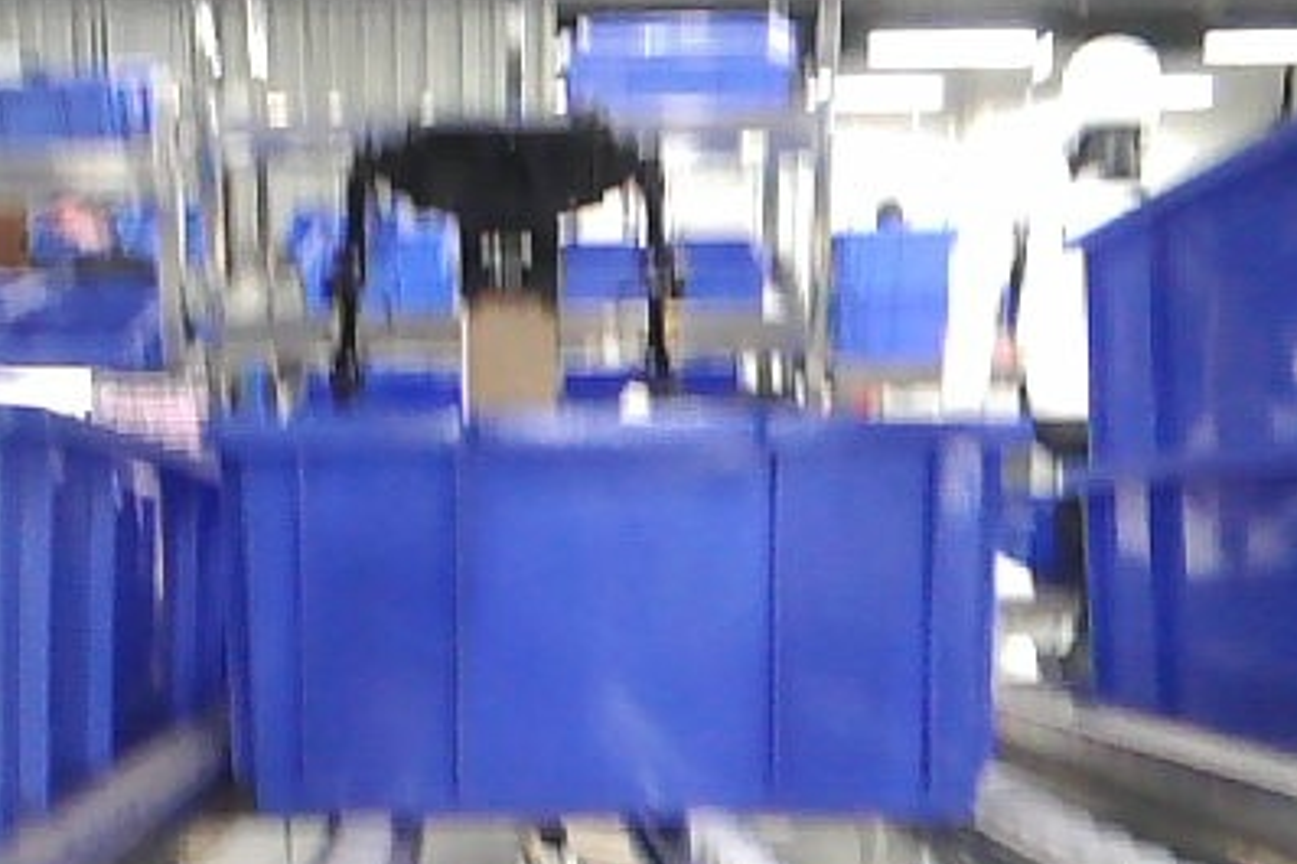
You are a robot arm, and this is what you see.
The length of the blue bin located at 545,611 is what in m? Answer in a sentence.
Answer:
That's around 0.323 m.
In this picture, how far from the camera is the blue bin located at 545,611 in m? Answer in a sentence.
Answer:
It's roughly 0.691 m from the lens.
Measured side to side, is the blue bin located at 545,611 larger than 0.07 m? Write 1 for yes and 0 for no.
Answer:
1
